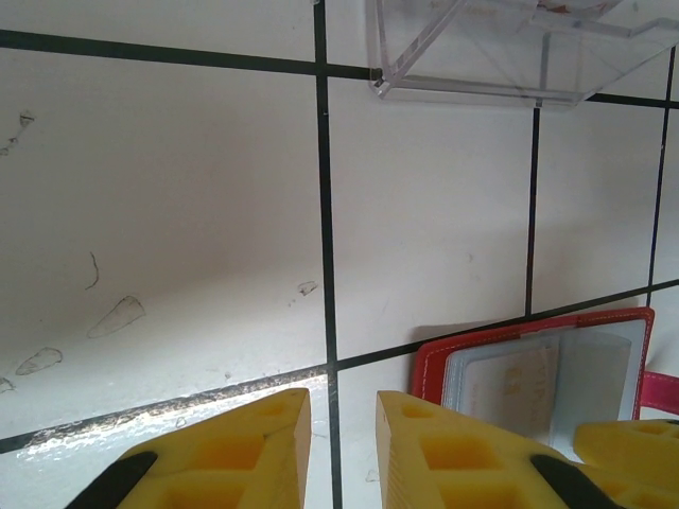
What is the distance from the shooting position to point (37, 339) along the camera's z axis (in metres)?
0.11

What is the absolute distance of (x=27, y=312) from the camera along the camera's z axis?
0.11 m

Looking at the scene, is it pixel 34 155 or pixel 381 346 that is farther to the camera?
pixel 381 346

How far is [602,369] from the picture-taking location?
0.676 feet

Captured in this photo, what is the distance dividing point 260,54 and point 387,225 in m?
0.07

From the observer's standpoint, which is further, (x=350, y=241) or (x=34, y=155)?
(x=350, y=241)

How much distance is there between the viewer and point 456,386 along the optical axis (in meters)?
0.16

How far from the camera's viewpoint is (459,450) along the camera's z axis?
0.07 m

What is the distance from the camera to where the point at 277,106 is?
0.13 meters

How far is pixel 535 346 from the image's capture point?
0.602 ft

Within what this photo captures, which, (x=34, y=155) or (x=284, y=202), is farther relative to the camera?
(x=284, y=202)

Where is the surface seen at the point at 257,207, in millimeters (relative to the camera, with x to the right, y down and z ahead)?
(-25, -15, 129)

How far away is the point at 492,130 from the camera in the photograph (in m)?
0.17

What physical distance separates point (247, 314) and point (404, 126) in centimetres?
8.4

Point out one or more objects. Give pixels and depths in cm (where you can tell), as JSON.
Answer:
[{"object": "card holder", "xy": [541, 361], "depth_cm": 18.6}, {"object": "clear box", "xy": [509, 48]}]

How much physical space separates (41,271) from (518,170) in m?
0.17

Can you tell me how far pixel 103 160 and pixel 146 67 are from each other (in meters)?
0.03

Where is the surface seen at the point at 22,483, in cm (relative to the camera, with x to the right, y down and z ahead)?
(-8.4, 6.0, 11.1)
